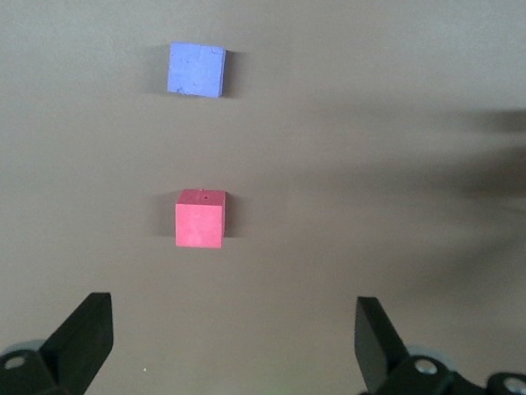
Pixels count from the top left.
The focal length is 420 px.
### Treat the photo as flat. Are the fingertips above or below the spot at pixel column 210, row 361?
above

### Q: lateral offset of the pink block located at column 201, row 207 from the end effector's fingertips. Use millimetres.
left 66 millimetres

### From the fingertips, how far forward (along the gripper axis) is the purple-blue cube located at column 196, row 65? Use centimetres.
33.6 centimetres

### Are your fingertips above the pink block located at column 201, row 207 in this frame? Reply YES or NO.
NO

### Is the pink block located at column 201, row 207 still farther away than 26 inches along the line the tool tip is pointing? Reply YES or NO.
NO

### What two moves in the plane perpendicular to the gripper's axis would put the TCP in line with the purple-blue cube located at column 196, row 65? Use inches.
left 2.6 inches / up 5.8 inches

